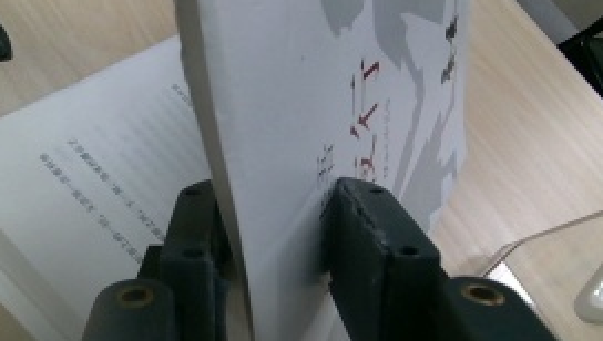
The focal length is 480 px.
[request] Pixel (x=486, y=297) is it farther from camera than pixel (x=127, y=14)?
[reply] no
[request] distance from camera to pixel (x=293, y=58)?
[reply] about 8.1 cm
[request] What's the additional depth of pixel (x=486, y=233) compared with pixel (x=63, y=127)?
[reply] about 14.5 cm
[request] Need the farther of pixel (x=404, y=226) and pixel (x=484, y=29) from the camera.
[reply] pixel (x=484, y=29)
